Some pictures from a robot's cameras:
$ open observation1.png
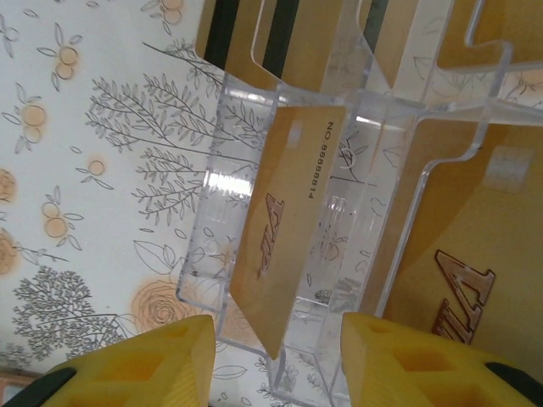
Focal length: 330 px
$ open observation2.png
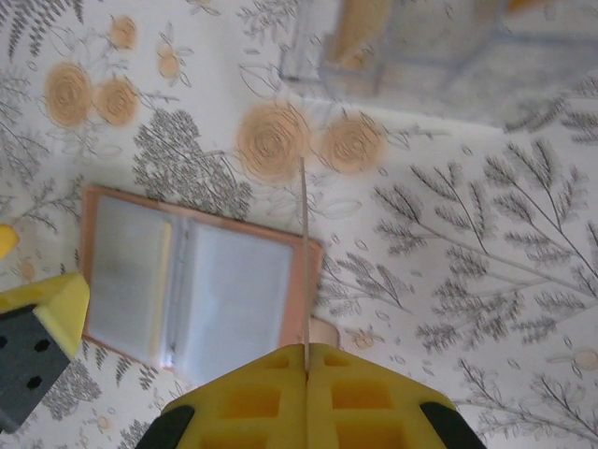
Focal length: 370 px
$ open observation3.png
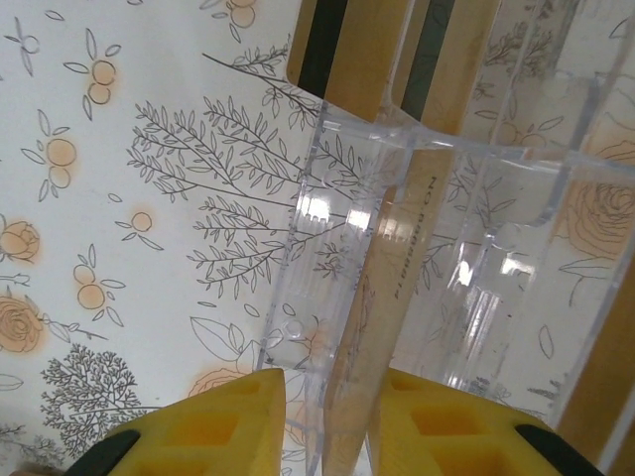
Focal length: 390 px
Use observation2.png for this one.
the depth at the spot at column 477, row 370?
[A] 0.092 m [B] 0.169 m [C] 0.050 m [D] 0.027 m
[B] 0.169 m
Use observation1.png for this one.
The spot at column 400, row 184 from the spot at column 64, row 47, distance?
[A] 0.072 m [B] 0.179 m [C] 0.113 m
[B] 0.179 m
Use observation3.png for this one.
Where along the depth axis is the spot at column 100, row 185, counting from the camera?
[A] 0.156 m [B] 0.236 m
[A] 0.156 m
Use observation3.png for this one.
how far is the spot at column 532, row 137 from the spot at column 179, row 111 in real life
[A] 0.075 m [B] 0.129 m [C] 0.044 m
[B] 0.129 m
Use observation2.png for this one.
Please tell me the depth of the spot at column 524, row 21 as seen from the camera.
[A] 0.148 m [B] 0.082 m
[A] 0.148 m
